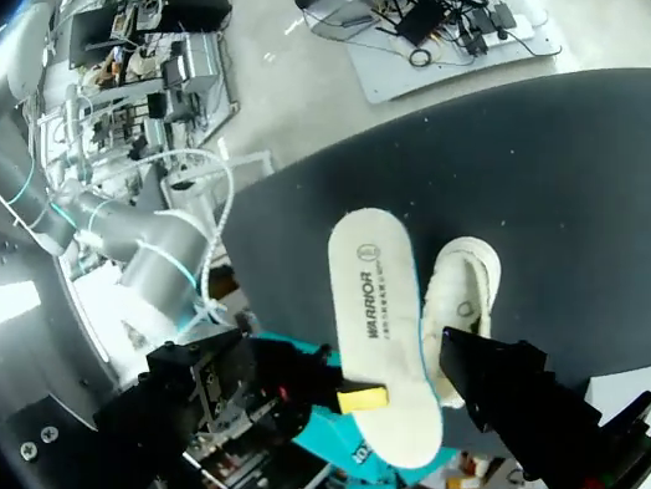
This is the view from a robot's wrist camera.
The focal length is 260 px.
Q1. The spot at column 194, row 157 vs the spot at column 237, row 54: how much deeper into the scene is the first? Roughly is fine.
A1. Around 3 feet

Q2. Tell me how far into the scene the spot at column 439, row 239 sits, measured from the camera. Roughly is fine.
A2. Around 1 foot

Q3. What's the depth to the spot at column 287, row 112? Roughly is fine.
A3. Around 4 feet

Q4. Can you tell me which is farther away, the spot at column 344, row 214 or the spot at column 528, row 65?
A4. The spot at column 528, row 65

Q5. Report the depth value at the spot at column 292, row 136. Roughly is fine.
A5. Around 4 feet

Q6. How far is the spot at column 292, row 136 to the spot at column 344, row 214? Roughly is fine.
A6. Around 4 feet

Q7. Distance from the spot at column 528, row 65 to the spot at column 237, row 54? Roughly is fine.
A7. Around 6 feet

